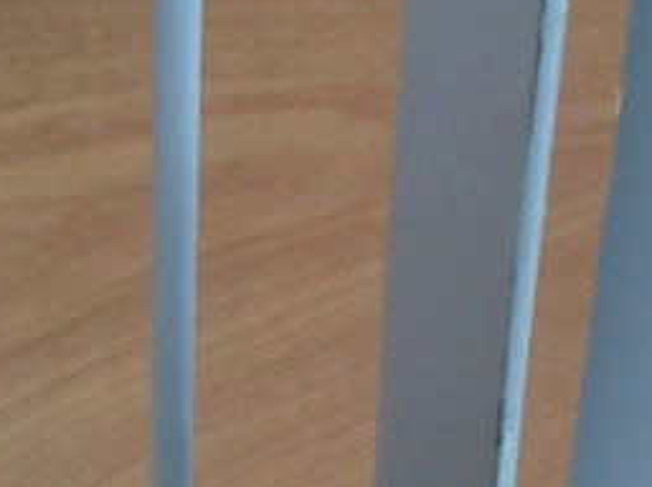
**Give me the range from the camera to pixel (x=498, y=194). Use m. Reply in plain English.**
Looks like 0.061 m.

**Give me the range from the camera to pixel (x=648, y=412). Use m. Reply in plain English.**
Looks like 0.367 m.

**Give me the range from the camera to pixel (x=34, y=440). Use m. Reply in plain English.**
Looks like 0.173 m.

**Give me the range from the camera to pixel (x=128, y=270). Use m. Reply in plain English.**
Looks like 0.180 m.

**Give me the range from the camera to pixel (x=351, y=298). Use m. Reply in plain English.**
Looks like 0.226 m.

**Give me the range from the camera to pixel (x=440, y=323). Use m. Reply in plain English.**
Looks like 0.064 m.

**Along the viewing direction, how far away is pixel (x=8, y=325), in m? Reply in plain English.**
The depth is 0.165 m.

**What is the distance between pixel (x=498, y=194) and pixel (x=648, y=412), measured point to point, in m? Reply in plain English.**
Estimated: 0.333 m.

